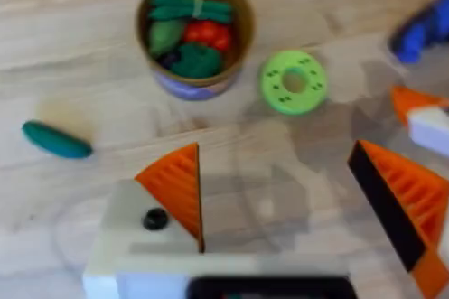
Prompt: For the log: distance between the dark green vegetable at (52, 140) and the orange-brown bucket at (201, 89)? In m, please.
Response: Roughly 0.196m.

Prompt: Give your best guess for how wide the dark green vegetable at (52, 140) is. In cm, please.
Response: Maybe 2.8cm.

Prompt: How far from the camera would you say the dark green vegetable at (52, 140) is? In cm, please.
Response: Somewhere near 41.1cm.

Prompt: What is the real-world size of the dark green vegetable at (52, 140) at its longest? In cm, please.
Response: Roughly 8.9cm.

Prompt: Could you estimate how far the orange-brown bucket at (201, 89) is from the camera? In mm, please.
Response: The orange-brown bucket at (201, 89) sits about 399mm away.

